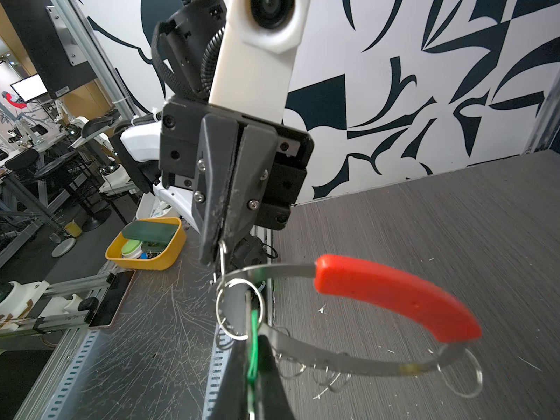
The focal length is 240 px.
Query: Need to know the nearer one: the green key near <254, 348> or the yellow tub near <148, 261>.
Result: That's the green key.
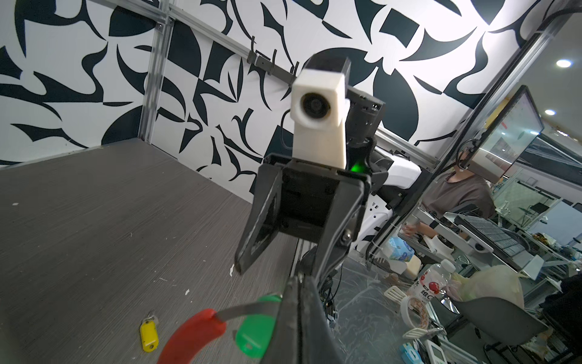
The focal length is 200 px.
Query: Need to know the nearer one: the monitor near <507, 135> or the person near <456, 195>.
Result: That's the monitor.
